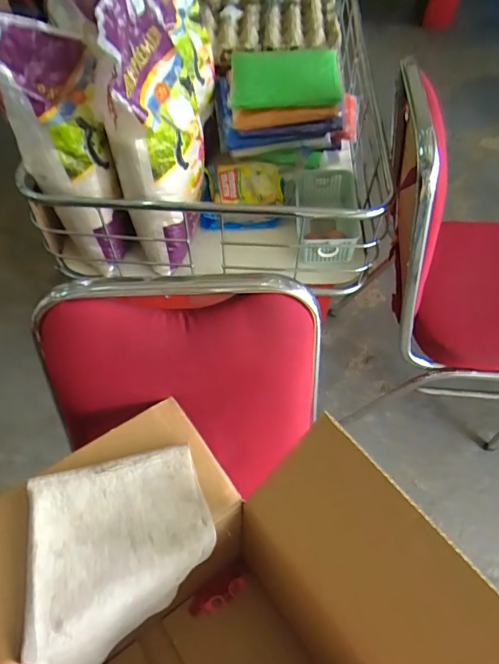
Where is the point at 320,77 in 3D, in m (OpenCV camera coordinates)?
(0.142, -0.513, 0.890)

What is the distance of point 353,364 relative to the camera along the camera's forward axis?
4.672 ft

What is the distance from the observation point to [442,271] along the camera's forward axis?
1.05 m

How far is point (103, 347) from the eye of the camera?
475 millimetres

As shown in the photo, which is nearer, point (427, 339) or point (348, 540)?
point (348, 540)

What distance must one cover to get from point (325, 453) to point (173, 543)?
0.585 ft

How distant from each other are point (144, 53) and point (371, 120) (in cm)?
48.4

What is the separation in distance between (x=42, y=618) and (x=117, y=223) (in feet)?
1.91

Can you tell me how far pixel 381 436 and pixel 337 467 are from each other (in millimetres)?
933

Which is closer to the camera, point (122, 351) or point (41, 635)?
point (41, 635)

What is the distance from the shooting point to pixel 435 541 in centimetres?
36.6

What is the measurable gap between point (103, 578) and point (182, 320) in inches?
10.11

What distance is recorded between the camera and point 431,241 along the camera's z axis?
2.328ft

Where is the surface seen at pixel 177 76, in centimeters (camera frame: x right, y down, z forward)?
(-11.6, -40.8, 70.6)

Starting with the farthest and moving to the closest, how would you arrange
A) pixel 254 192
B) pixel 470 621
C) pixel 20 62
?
pixel 254 192
pixel 20 62
pixel 470 621

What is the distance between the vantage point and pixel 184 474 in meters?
0.47

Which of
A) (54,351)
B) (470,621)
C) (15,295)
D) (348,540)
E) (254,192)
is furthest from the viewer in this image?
(15,295)

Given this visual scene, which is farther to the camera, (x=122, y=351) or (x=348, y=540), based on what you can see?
(x=122, y=351)

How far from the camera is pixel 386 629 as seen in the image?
0.39 meters

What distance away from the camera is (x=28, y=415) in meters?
1.27

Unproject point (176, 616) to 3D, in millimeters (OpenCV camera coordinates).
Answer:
(-104, 405, 629)

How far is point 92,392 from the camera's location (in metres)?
0.51

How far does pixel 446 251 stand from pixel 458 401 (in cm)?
55.6
